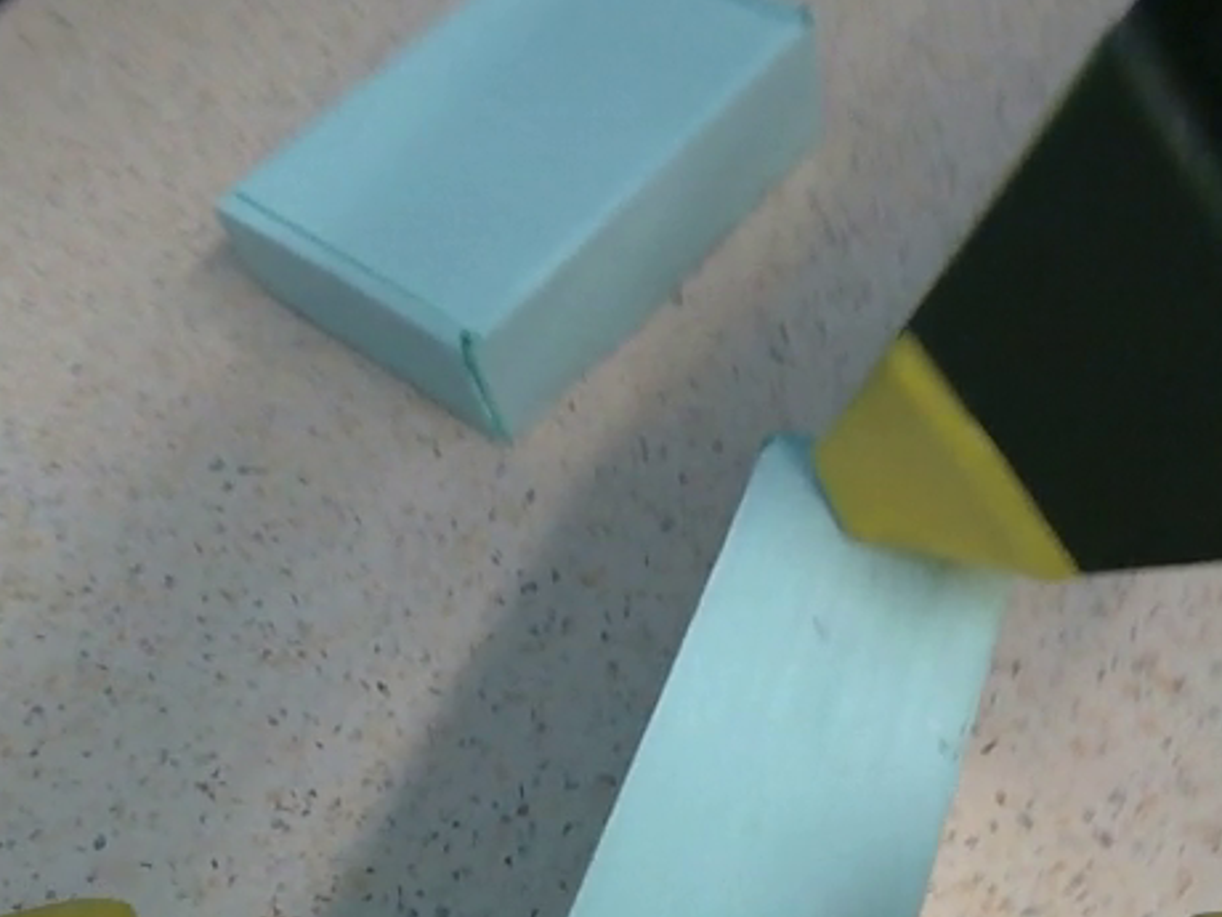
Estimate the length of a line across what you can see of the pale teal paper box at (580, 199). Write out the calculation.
Real span ≈ 11.1 cm
Endpoints: (428, 31), (667, 295)
Apparent span = sqrt((667 - 428)^2 + (295 - 31)^2) = 356 px
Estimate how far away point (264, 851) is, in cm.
24.5
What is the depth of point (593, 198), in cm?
27.5
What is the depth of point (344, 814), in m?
0.247
